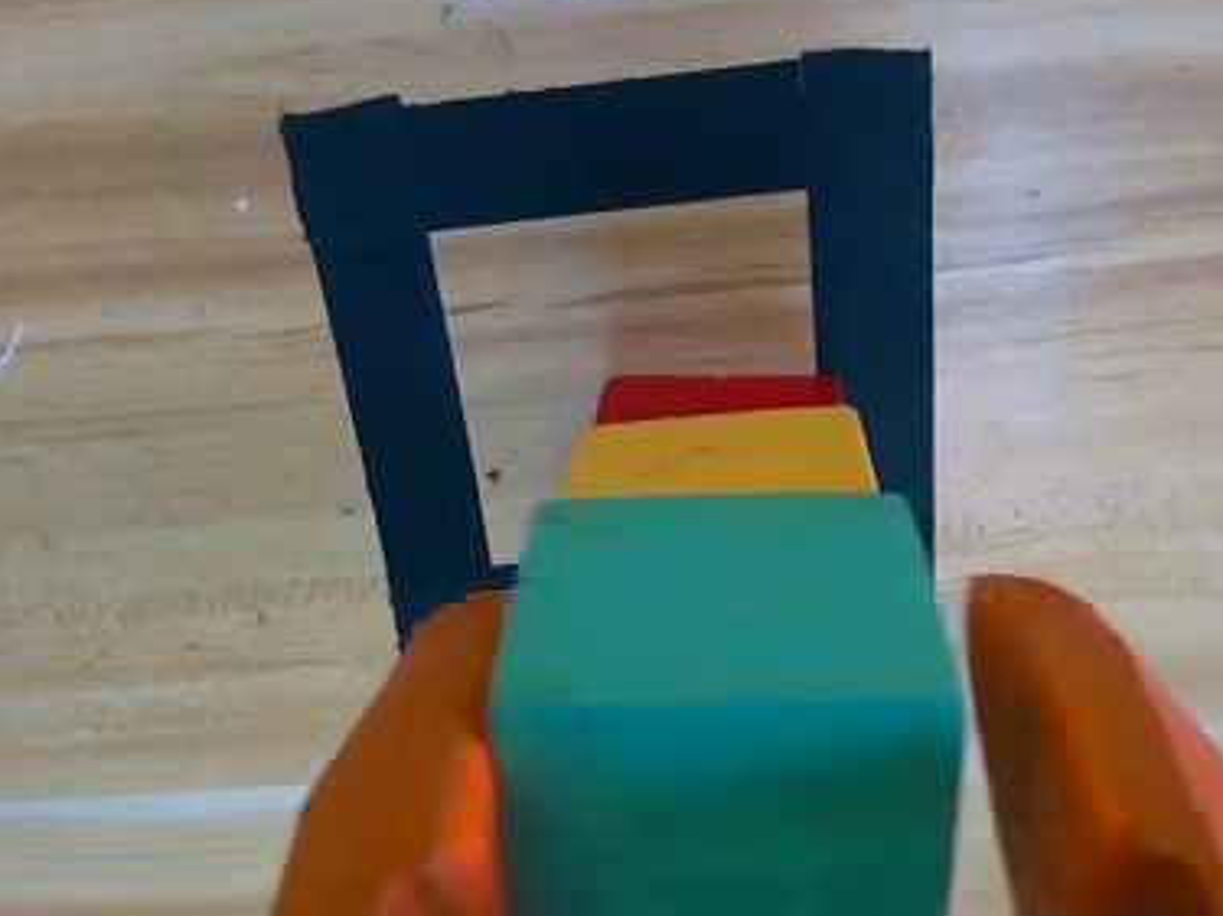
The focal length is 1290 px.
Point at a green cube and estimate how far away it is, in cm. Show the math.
Position in the image: (725, 715)
Edge pixels: (490, 731), (960, 731)
Apparent size = 960 - 490 = 470 px
Real size ~ 4.0 cm
Depth = focal length * real size / apparent size = 1290 * 4.0 / 470 = 11.0 cm
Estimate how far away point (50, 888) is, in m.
0.28
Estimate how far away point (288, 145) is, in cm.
20.6
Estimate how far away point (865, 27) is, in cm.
19.5
